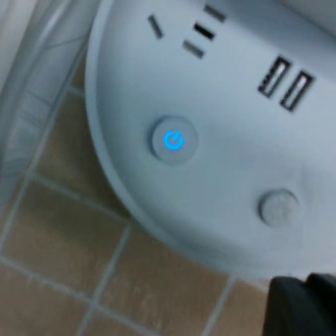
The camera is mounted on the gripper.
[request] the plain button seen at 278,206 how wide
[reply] 1.3 cm wide.
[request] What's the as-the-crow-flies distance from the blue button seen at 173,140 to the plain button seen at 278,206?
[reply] The distance is about 4.1 cm.
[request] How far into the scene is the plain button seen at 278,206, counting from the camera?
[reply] Close to 15.3 cm.
